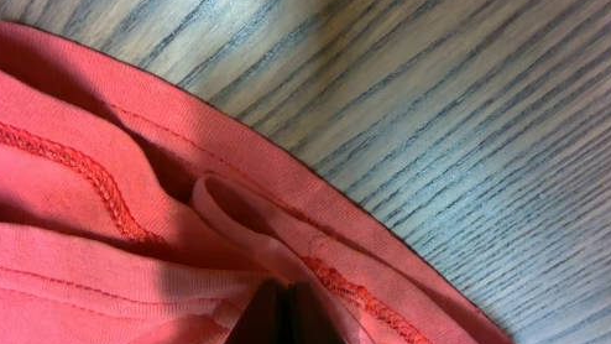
Does the stitched hem at (78, 168) sit beyond the 24 centimeters mark from the camera?
Nope.
Depth to the surface at (103, 300), please.
The distance between the lens and the surface at (103, 300) is 12.4 centimeters.
In this picture, how far from the camera is the surface at (386, 297)?
The surface at (386, 297) sits 12.8 centimeters from the camera.
How far from the camera would you say the surface at (170, 105) is?
The camera is separated from the surface at (170, 105) by 10.4 centimeters.
Please verify whether the lens is less than 22 centimeters from the surface at (79, 1).
Yep.
ok so the surface at (600, 296) and the surface at (563, 63), which one is further away from the camera in this shot
Of the pair the surface at (600, 296) and the surface at (563, 63), the one farther out is the surface at (600, 296).
